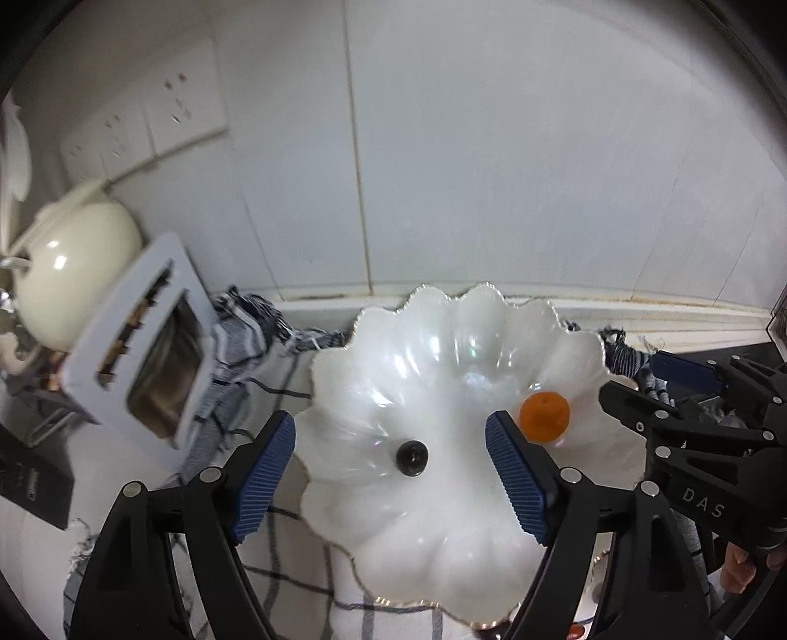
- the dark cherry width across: 2.6 centimeters.
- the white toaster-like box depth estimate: 19.2 centimeters.
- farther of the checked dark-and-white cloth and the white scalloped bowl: The checked dark-and-white cloth.
